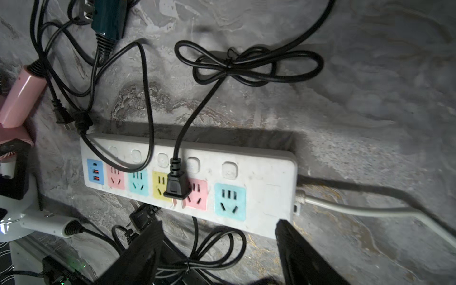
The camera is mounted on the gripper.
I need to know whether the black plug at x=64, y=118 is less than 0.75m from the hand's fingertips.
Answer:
Yes
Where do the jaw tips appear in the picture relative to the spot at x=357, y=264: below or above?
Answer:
In the picture, the jaw tips are above the spot at x=357, y=264.
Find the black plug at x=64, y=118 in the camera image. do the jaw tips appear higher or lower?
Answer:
The jaw tips are lower in the camera image.
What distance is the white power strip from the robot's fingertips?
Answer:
Distance is 0.067m.
